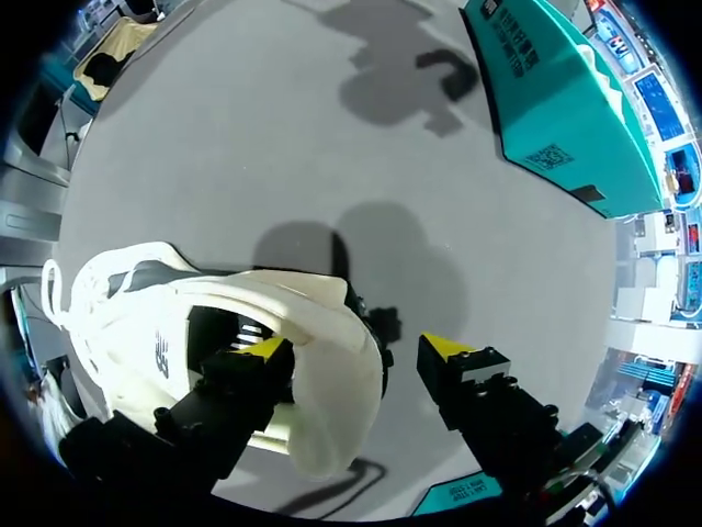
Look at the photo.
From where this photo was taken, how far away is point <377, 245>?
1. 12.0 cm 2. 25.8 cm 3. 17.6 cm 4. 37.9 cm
3. 17.6 cm
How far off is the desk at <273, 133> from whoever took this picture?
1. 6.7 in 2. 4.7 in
1. 6.7 in
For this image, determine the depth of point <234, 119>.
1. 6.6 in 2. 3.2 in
1. 6.6 in
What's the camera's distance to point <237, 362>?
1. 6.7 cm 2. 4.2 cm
1. 6.7 cm
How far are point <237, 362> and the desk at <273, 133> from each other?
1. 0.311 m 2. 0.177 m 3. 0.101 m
2. 0.177 m
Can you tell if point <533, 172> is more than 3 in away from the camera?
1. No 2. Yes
2. Yes
